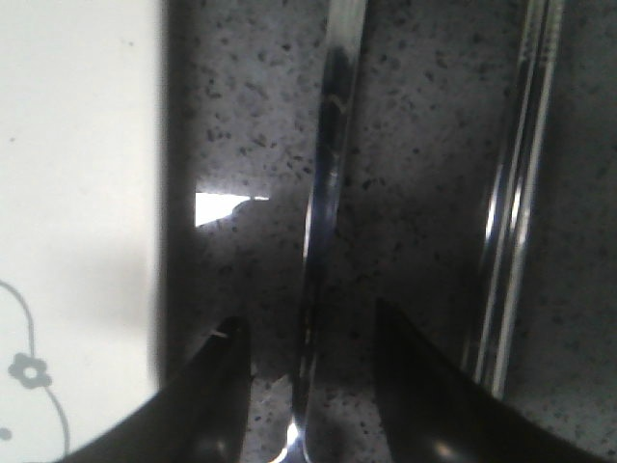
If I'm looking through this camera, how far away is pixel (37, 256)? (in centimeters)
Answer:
Roughly 12.6 centimeters from the viewpoint.
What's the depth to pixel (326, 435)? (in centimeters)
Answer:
13.7 centimeters.
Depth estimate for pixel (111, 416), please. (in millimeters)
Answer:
Roughly 136 millimeters from the viewpoint.
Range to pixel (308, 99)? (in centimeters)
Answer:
Its depth is about 11.5 centimeters.
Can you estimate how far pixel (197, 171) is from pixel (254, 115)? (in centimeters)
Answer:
The distance is about 2.0 centimeters.
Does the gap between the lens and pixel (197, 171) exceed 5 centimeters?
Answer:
Yep
